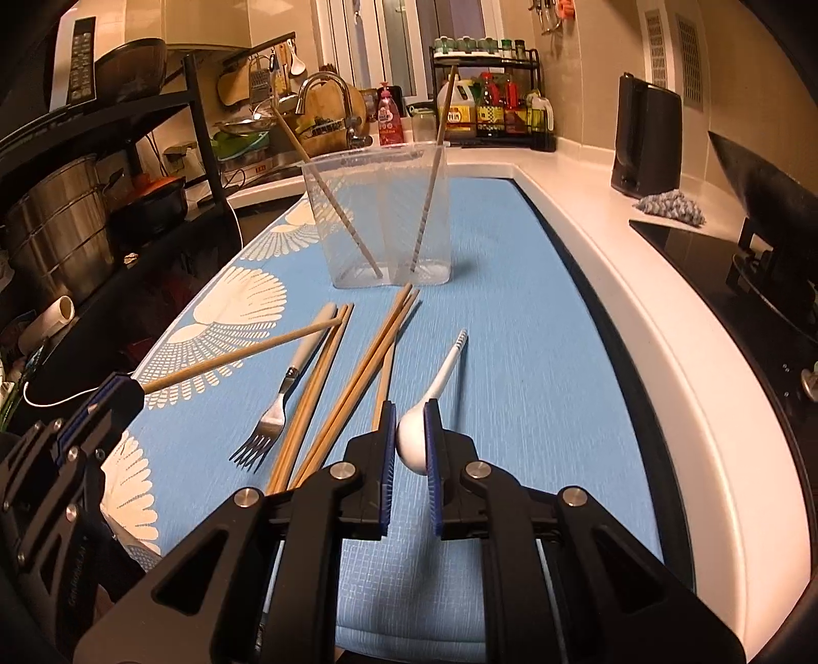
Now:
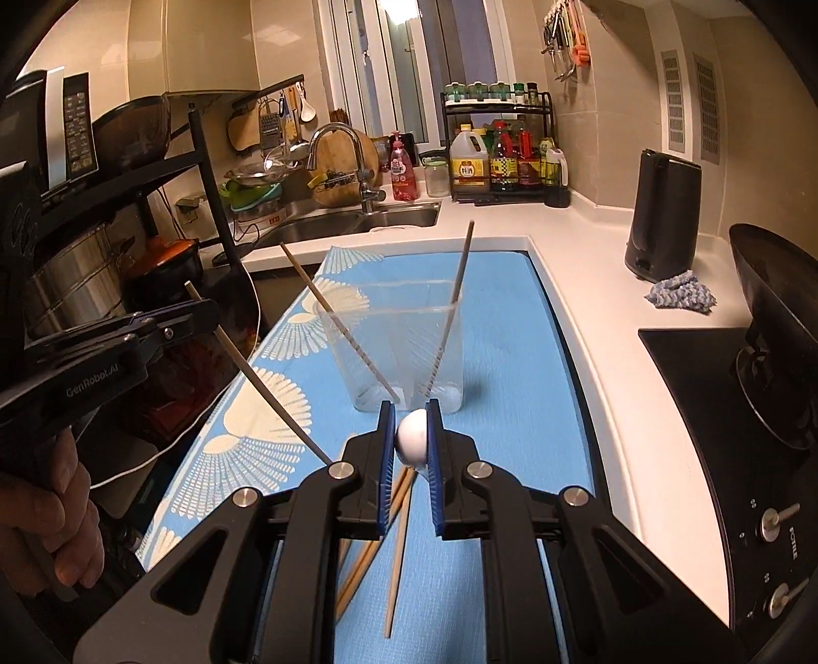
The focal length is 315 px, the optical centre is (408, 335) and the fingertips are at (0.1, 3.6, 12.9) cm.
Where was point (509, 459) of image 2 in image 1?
[508, 320]
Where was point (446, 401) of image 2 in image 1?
[433, 276]
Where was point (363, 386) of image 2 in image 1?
[344, 269]
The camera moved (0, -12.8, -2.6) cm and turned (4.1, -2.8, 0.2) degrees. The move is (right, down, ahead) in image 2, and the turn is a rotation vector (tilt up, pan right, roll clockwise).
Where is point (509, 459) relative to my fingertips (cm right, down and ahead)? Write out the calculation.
Match in image 1: (508, 320)
Lens distortion: too large to triangulate
Depth by eye ~ 30.7 cm
Right of the camera ~ 10.9 cm
Down from the camera ~ 13.4 cm
From the fingertips = (right, down, depth) - fingertips = (10.9, 13.4, 30.7) - (0.1, 3.6, 12.9) = (10.8, 9.8, 17.8) cm
If I closed now, would that point be between the fingertips? no
